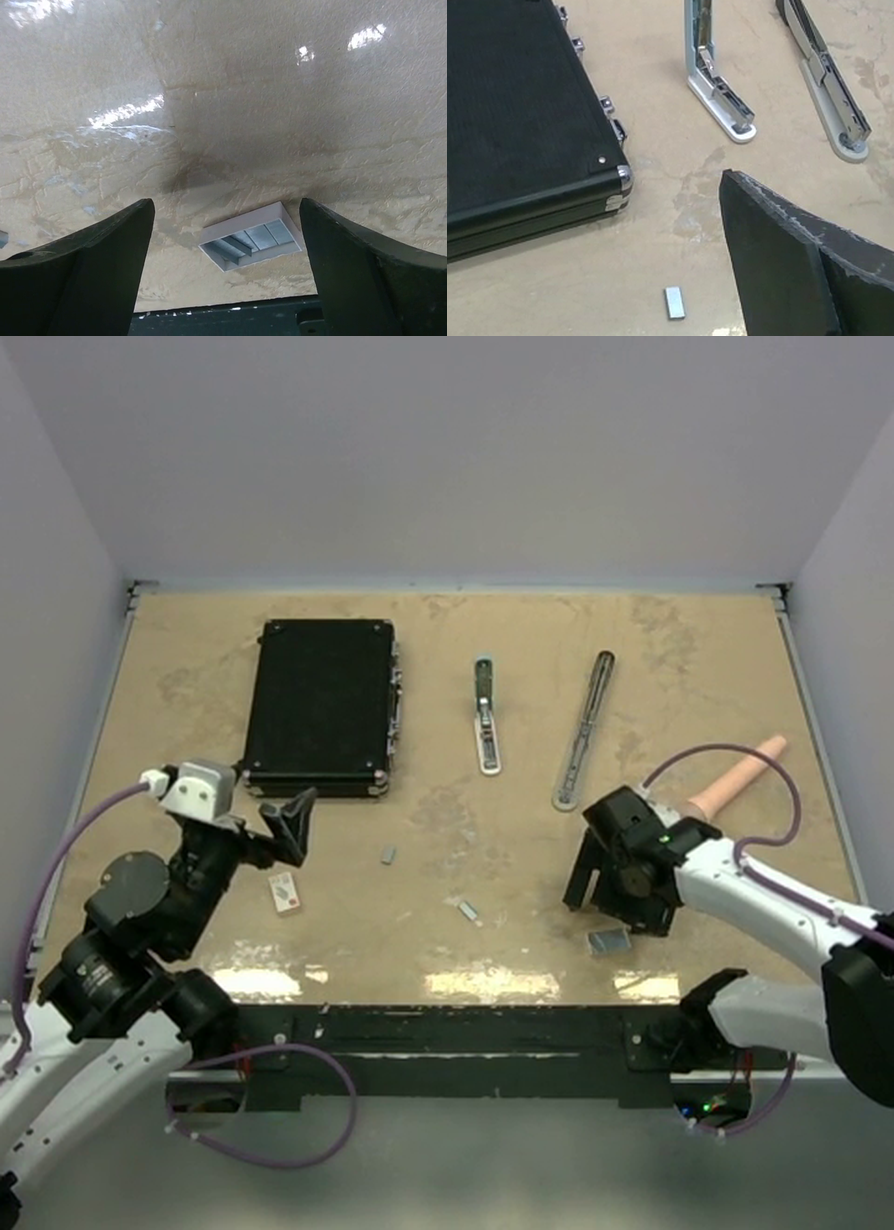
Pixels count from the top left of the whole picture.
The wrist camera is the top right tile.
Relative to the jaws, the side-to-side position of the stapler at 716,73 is 5.0 inches to the right.
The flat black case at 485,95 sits 12.6 inches from the gripper's fingertips.
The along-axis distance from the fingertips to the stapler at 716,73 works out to 11.6 inches.
